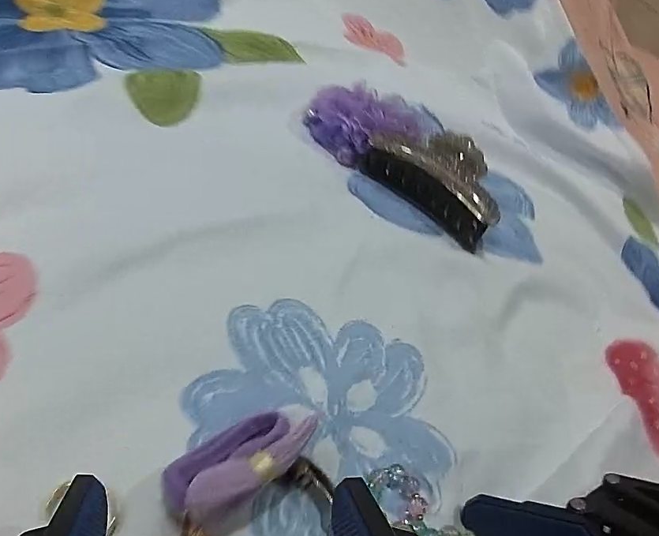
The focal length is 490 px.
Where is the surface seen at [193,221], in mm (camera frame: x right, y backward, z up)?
(-63, -223, 23)

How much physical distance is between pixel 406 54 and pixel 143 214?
41.1 centimetres

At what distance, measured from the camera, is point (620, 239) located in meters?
0.453

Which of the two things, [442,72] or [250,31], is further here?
[442,72]

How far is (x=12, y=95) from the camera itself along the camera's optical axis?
24.0 centimetres

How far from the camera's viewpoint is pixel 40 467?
0.426ft

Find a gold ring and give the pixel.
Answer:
(58,496)

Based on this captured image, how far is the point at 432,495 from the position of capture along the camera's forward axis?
0.174 meters

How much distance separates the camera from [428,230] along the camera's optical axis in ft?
0.934

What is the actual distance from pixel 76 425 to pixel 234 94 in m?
0.242

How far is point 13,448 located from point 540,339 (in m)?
0.266

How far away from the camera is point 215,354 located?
0.182m

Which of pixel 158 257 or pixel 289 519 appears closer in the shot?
pixel 289 519

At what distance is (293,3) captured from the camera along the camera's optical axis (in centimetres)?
45.6

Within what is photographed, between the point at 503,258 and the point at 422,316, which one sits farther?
the point at 503,258

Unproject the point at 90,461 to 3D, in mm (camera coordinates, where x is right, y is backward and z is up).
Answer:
(-78, -138, -63)

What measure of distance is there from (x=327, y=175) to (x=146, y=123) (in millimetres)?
109

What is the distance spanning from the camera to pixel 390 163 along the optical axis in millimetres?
300

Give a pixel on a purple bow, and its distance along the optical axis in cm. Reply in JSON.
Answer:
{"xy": [234, 468], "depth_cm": 13.0}
